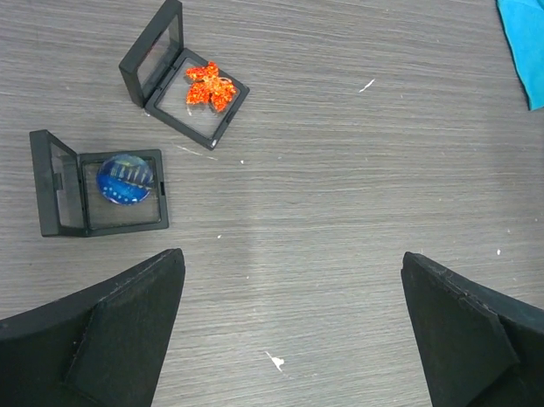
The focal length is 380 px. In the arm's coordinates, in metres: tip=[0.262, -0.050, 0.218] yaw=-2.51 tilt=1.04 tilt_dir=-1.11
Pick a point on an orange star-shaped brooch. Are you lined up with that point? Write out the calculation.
Orange star-shaped brooch: pixel (212, 87)
Where the gripper would land, going straight down: (230, 261)
Gap right in the picture ≈ -0.024 m
Gap up in the picture ≈ 0.153 m
Picture right, in the arm's axes = (cos(yaw), sin(yaw)) = (cos(-2.51), sin(-2.51)) = (-0.807, -0.590)
Picture up, in the arm's axes = (-sin(yaw), cos(yaw)) = (0.590, -0.807)
Move = gap right × picture right + gap up × picture up = -0.024 × (-0.807, -0.590) + 0.153 × (0.590, -0.807) = (0.110, -0.109) m
Goal = tip + move = (0.262, -0.050) + (0.110, -0.109) = (0.372, -0.159) m
Length of the move = √(0.110² + (-0.109)²) = 0.155 m
Lined up (within 0.02 m)? 0.155 ≥ 0.02, so no
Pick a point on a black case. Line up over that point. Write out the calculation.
Black case: pixel (78, 214)
Where the gripper would land, going straight down: (230, 261)
Gap right in the picture ≈ -0.123 m
Gap up in the picture ≈ 0.035 m
Picture right, in the arm's axes = (cos(yaw), sin(yaw)) = (cos(-2.51), sin(-2.51)) = (-0.807, -0.590)
Picture up, in the arm's axes = (-sin(yaw), cos(yaw)) = (0.590, -0.807)
Move = gap right × picture right + gap up × picture up = -0.123 × (-0.807, -0.590) + 0.035 × (0.590, -0.807) = (0.120, 0.044) m
Goal = tip + move = (0.262, -0.050) + (0.120, 0.044) = (0.382, -0.006) m
Length of the move = √(0.120² + 0.044²) = 0.128 m
Lined up before the move (within 0.02 m)? 0.128 ≥ 0.02, so no
